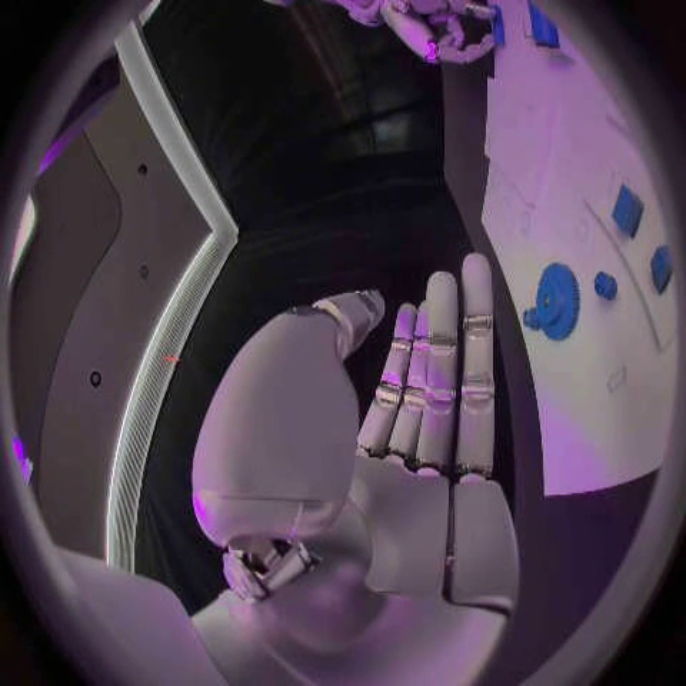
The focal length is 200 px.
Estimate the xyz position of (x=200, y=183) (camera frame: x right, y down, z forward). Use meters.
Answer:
(-1.286, -1.144, 1.213)

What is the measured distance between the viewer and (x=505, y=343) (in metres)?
0.258

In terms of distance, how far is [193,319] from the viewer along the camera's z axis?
1158mm

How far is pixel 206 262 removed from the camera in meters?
1.255

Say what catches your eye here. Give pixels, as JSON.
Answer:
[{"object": "gear", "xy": [553, 302]}]

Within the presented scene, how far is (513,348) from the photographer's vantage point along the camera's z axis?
0.749ft

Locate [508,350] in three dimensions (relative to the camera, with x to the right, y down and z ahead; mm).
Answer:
(265, 10, 248)

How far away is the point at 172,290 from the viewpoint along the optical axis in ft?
3.522

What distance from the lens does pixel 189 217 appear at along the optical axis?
1.167 m

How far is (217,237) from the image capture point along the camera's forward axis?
1.335m

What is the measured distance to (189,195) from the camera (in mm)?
1153
